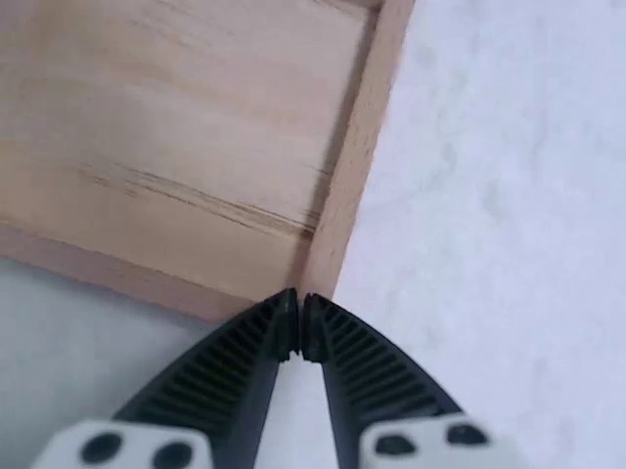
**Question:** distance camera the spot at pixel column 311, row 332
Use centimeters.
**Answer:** 11.2 centimeters.

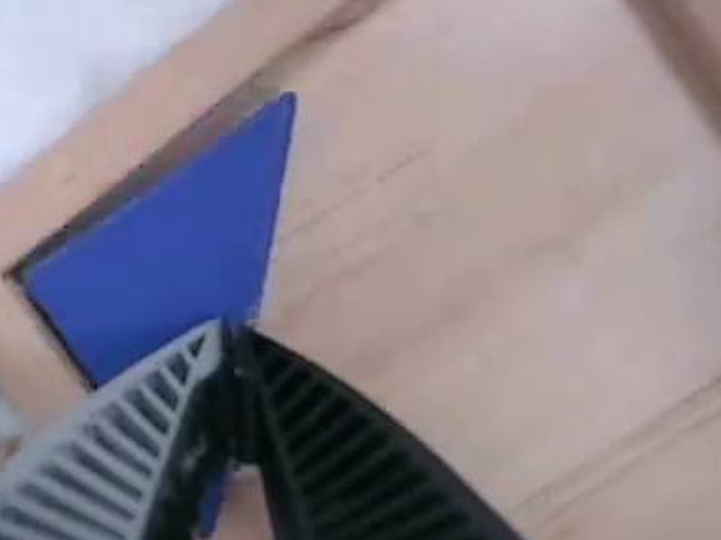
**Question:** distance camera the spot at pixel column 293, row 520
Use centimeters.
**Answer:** 9.3 centimeters.

